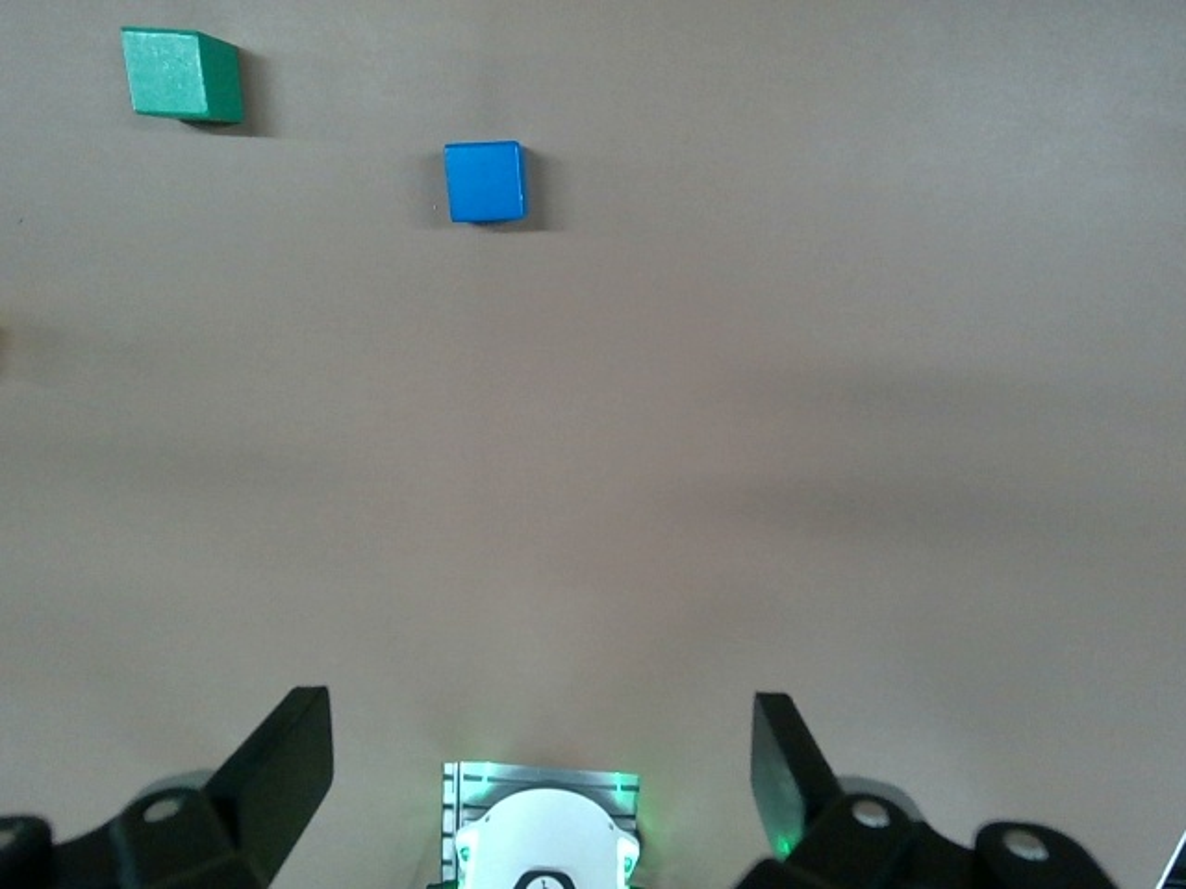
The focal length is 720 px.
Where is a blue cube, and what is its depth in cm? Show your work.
Position in the image: (484, 171)
Edge pixels: (484, 143), (488, 223)
Span in pixels = √((488 − 484)² + (223 − 143)²) = 80 px
Actual span ≈ 5.0 cm
Depth = focal length × actual span ÷ span in pixels = 720 × 5.0 ÷ 80 = 45.0 cm
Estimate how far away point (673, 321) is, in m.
0.557
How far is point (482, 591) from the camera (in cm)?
64.0
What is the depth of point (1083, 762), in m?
0.709
